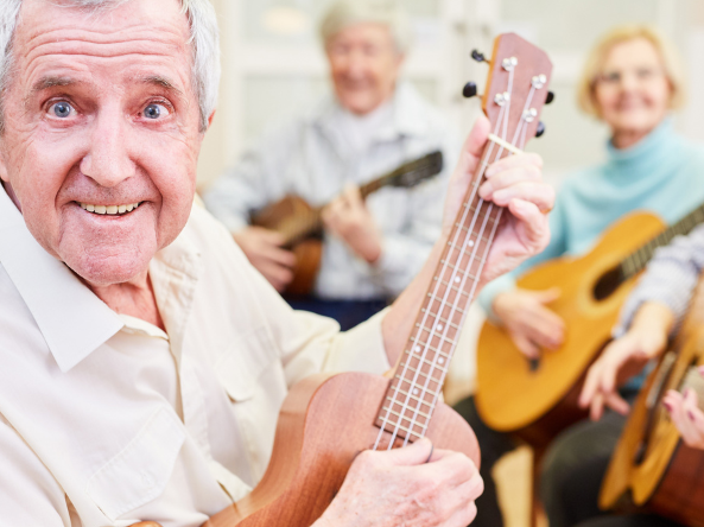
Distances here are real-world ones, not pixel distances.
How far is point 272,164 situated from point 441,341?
1.77 metres

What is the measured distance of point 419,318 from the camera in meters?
1.14

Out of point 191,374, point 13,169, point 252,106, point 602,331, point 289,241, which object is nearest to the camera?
point 13,169

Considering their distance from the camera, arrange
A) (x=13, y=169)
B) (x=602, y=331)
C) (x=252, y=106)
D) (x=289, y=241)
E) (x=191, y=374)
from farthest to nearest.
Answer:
(x=252, y=106)
(x=289, y=241)
(x=602, y=331)
(x=191, y=374)
(x=13, y=169)

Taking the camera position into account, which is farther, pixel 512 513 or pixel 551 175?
pixel 551 175

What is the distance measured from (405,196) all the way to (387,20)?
492 mm

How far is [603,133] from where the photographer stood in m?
4.52

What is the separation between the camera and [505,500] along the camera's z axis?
10.3 ft

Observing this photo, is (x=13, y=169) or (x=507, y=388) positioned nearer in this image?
(x=13, y=169)

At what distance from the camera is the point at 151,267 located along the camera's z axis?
1157 mm

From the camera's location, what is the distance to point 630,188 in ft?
8.15

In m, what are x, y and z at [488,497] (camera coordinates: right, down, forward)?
(0.31, 0.54, 2.21)

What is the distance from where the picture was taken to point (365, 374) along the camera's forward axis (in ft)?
3.56

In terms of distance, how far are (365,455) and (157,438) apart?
0.22 m

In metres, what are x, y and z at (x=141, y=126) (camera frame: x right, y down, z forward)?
(-0.20, -0.13, 0.95)

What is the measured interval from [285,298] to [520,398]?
801mm

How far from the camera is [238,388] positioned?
1.22 meters

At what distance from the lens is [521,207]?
1134 millimetres

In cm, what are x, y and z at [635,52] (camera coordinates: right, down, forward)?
(74, -55, 255)

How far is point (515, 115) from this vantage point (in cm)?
120

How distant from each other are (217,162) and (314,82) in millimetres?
550

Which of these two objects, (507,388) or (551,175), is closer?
(507,388)

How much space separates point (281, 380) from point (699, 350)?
0.69 metres
